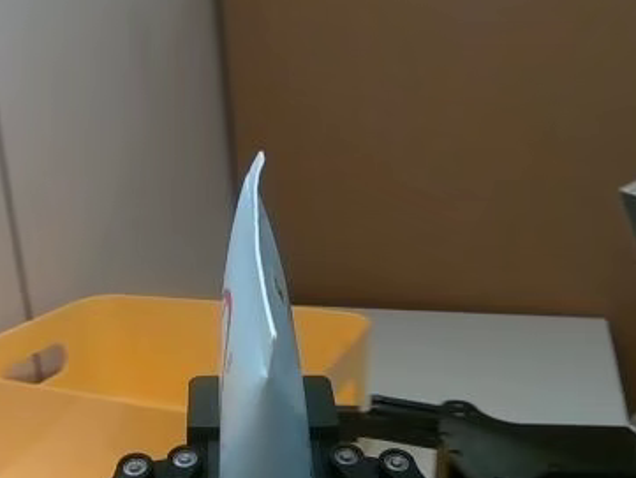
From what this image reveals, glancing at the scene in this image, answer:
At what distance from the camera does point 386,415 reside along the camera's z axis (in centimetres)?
36.3

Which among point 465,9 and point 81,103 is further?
point 465,9

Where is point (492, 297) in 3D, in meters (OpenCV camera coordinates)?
(0.218, 0.075, 0.907)

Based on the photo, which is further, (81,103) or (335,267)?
(335,267)

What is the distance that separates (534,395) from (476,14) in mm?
427

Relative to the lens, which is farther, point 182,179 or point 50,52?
point 182,179

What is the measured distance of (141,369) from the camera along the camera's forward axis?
67.0 centimetres

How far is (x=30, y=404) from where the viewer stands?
1.520ft

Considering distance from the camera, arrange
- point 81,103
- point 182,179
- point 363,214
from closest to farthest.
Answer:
point 81,103 < point 182,179 < point 363,214

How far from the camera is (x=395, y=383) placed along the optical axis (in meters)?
0.729

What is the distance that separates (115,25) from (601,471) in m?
0.639

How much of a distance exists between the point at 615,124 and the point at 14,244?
0.637 metres

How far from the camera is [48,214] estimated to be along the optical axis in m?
0.637

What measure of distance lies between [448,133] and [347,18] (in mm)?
189

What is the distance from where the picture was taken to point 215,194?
0.984 metres

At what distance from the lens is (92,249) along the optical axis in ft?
2.315

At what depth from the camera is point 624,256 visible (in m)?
0.831

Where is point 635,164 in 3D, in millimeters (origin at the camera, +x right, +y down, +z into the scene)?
(342, -79, 799)

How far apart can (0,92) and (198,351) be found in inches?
11.49

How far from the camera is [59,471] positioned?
1.563 feet

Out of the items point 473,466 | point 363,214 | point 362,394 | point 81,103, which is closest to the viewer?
point 473,466

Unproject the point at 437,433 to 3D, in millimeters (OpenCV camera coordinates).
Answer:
(57, 94, 341)
